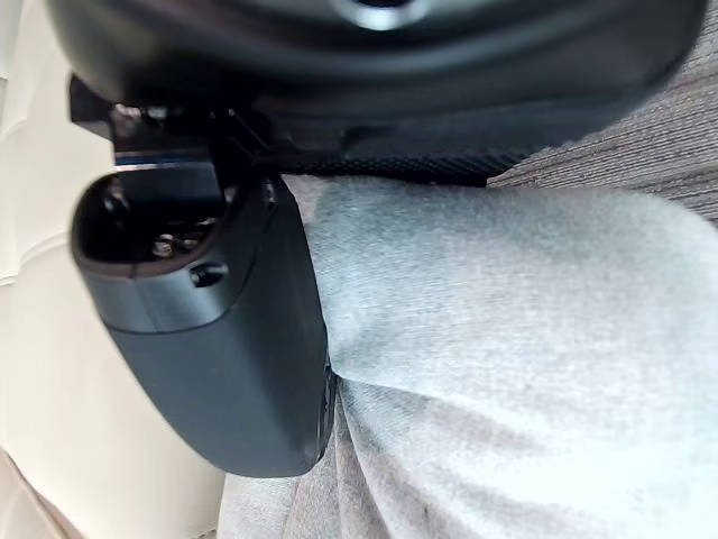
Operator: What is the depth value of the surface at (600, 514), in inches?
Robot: 3.0
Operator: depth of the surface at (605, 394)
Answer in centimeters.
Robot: 8.0
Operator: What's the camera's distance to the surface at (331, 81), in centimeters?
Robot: 4.6
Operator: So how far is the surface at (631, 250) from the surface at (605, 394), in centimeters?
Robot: 3.4
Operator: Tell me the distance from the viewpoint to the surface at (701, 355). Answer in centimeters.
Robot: 7.6
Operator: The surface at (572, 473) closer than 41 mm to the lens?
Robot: No.
